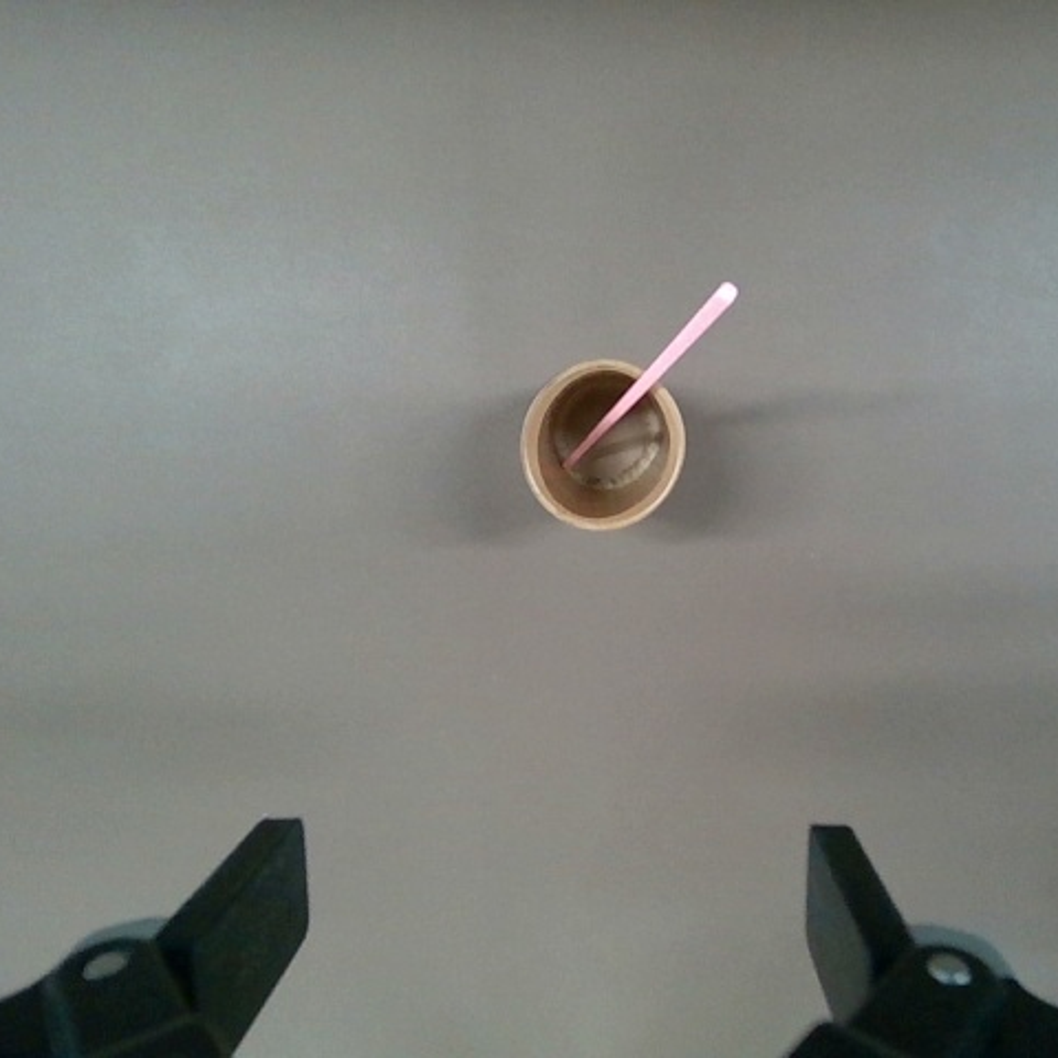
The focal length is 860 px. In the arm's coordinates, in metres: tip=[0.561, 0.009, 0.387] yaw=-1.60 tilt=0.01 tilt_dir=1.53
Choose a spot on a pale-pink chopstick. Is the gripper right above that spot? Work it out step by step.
Pale-pink chopstick: at (726, 296)
Spot straight below the gripper: (603, 555)
Gap right in the image ≈ 0.053 m
Gap up in the image ≈ 0.133 m
Image right, in the arm's axes = (cos(yaw), sin(yaw)) = (cos(-1.60), sin(-1.60)) = (-0.029, -1.000)
Image up, in the arm's axes = (-sin(yaw), cos(yaw)) = (1.000, -0.029)
Move = gap right * image right + gap up * image up = 0.053 * (-0.029, -1.000) + 0.133 * (1.000, -0.029) = (0.131, -0.057) m
New position = tip + move = (0.561, 0.009) + (0.131, -0.057) = (0.692, -0.048) m
Distance to move = sqrt(0.131^2 + (-0.057)^2) = 0.143 m
Lined up (within 0.02 m)? 0.143 >= 0.02, so no
